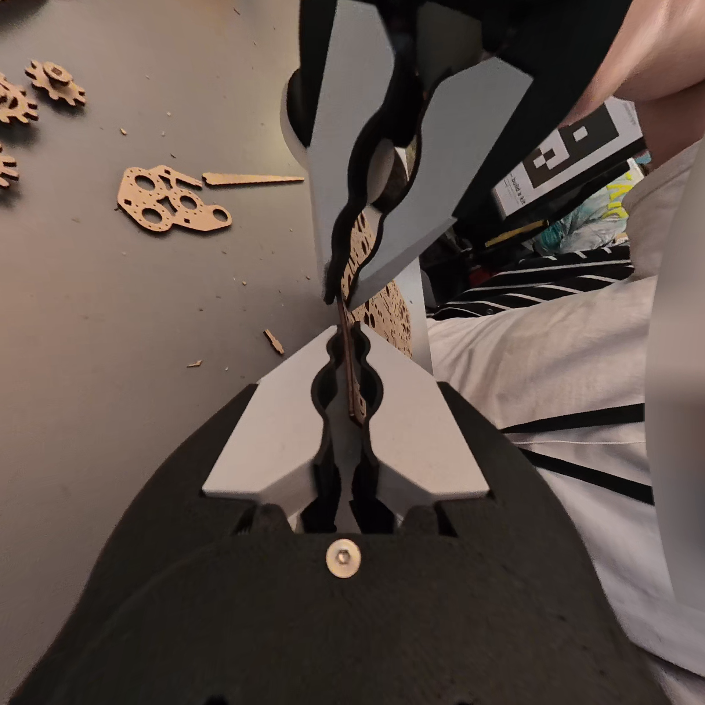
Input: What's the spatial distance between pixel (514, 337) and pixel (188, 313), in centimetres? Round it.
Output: approx. 34 cm
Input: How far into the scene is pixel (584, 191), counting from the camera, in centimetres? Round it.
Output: approx. 132 cm
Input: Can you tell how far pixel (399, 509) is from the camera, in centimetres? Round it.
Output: approx. 7 cm
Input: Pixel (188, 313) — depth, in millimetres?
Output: approx. 173 mm
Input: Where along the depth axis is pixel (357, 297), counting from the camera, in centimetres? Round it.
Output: approx. 14 cm
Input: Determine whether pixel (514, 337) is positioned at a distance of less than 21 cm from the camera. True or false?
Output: false
